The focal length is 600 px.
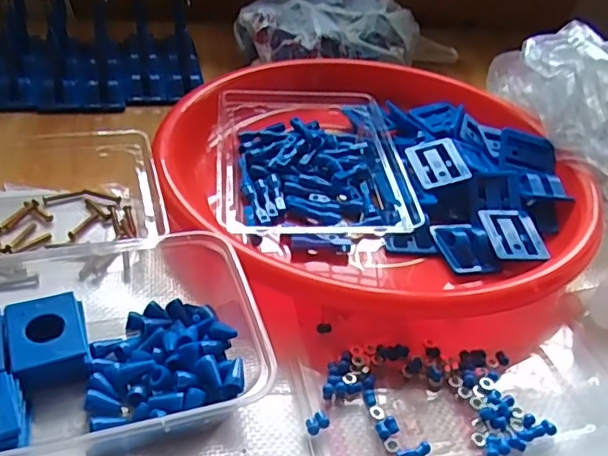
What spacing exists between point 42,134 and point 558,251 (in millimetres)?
384

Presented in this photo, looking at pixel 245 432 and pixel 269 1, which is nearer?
pixel 245 432

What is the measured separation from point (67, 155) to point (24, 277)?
133 mm

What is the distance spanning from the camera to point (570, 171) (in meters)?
0.433

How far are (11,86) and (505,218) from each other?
405 mm

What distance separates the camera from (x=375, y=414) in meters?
0.284

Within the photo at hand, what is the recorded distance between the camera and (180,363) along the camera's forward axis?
0.285 meters

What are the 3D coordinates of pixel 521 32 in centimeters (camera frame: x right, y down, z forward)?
(28.0, -25.2, 77.0)

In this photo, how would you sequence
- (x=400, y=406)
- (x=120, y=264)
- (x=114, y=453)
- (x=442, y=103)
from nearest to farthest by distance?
1. (x=114, y=453)
2. (x=400, y=406)
3. (x=120, y=264)
4. (x=442, y=103)

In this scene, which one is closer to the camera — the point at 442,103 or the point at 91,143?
the point at 91,143

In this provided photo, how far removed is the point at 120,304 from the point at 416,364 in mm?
166

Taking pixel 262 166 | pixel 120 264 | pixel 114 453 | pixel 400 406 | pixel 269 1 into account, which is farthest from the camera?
pixel 269 1

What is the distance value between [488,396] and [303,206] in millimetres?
172

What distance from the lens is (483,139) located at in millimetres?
466

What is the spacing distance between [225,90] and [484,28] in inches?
17.94

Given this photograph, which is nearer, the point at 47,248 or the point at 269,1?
the point at 47,248

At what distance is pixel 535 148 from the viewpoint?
452 millimetres

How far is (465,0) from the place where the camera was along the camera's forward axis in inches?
29.66

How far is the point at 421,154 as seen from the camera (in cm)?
43.5

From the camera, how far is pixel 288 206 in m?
0.404

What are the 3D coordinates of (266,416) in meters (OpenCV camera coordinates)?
(-0.018, 0.090, 0.284)

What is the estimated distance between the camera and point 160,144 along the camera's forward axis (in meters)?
0.405

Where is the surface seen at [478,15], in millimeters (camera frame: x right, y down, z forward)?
(223, -272, 764)
